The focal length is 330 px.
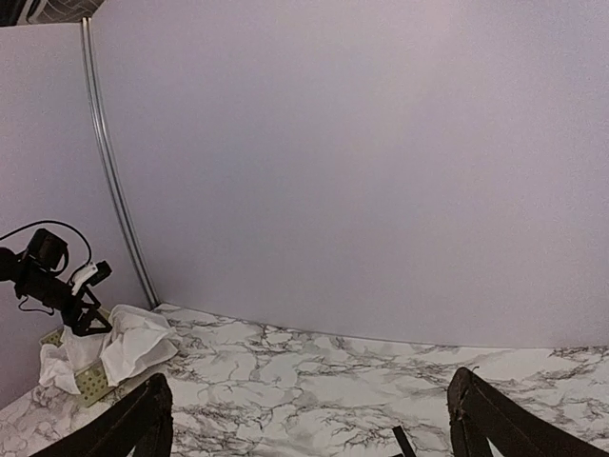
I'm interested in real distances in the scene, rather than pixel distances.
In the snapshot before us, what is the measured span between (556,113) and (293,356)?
0.580m

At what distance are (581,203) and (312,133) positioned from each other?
41.3 cm

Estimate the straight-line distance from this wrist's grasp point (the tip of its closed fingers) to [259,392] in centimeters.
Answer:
46.6

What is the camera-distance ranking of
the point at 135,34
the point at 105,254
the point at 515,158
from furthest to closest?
the point at 105,254 → the point at 135,34 → the point at 515,158

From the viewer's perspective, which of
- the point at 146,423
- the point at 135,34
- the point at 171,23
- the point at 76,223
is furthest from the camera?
the point at 76,223

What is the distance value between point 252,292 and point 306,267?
16.8 centimetres

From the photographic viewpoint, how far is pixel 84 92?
729mm

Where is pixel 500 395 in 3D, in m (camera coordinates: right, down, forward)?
(0.053, 0.046, 0.069)

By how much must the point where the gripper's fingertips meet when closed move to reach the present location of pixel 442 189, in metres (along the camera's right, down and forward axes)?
(0.190, -0.104, 0.331)

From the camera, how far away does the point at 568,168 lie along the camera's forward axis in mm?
323

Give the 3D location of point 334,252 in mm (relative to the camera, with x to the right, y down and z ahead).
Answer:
(49, 44, 550)

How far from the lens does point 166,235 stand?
782 millimetres

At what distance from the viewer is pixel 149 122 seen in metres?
0.677

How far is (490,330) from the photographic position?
0.452 meters

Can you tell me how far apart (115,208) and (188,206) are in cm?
32.4

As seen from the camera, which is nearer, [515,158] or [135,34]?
[515,158]

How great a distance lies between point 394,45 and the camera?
0.386m

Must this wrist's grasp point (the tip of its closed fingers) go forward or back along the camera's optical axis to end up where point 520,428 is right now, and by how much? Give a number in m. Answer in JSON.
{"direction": "back", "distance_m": 0.040}

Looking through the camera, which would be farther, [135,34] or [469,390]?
[135,34]

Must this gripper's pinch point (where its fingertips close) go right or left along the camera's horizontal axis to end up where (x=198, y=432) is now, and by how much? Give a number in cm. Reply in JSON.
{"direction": "left", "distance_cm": 16.8}

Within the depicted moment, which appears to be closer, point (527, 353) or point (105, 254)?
point (527, 353)

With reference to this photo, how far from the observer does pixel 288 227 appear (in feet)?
1.901

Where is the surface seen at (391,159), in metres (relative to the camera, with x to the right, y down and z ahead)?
(0.123, -0.096, 0.447)

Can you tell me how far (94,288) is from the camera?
2.535ft

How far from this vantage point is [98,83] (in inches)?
29.19

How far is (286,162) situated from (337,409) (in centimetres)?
40.0

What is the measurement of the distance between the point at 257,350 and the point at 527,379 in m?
0.492
